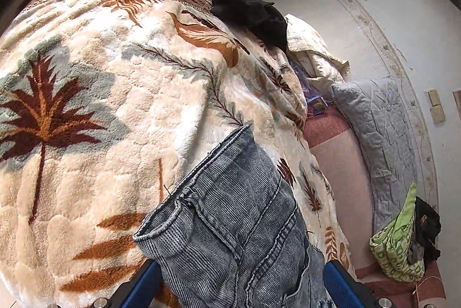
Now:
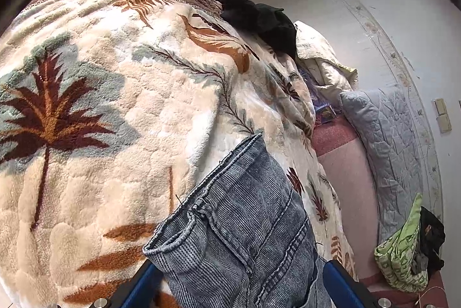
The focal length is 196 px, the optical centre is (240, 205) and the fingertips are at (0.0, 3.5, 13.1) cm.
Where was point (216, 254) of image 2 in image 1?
[203, 240]
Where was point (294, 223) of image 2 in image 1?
[283, 212]
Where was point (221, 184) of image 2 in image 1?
[208, 174]
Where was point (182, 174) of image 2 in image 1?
[171, 165]
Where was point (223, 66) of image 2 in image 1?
[211, 61]
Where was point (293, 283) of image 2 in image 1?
[283, 270]
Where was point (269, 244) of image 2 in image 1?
[257, 232]
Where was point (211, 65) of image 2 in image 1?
[200, 60]
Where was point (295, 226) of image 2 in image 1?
[284, 214]
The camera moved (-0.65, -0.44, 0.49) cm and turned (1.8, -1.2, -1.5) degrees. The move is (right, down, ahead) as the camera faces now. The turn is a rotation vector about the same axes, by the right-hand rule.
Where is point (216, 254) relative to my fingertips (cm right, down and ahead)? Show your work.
Match in image 1: (203, 240)
Lens distortion: small
Corrected for the turn = (203, 240) rotated by (-1.8, 1.2, 1.5) degrees = (206, 245)
Disparity in x = 206 - 216 = -10 px
Pixels from centre = 206 - 240 = -34 px
Depth = (focal length * move right - pixels from centre * move ahead) / disparity = (196 * (-0.65) - (-34) * 0.49) / (-10) = (-127.4 - (-16.66)) / (-10) = -110.74 / (-10) = 11.1 cm
Right of the camera = (x - centre x) * depth / focal length = (216 - 240) * 11.1 / 196 = -1.4 cm
Down from the camera = (y - centre y) * depth / focal length = (254 - 205) * 11.1 / 196 = 2.8 cm
Offset = (right, down, depth) - fingertips = (-1.4, 2.8, 11.1) - (0.0, 3.5, 13.1) = (-1.4, -0.7, -2.0) cm
Would the fingertips close on that exact spot? maybe
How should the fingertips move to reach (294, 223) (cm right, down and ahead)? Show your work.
Match in image 1: (283, 212)
Lens distortion: small
Corrected for the turn = (283, 212) rotated by (-1.8, 1.2, 1.5) degrees = (287, 219)
Disparity in x = 287 - 294 = -7 px, too small to triangulate
Depth by eye: about 19.0 cm
Right of the camera = (x - centre x) * depth / focal length = (294 - 240) * 19.0 / 196 = 5.2 cm
Down from the camera = (y - centre y) * depth / focal length = (223 - 205) * 19.0 / 196 = 1.7 cm
Offset = (right, down, depth) - fingertips = (5.2, 1.7, 19.0) - (0.0, 3.5, 13.1) = (5.2, -1.8, 5.9) cm
Would the fingertips close on that exact spot? no
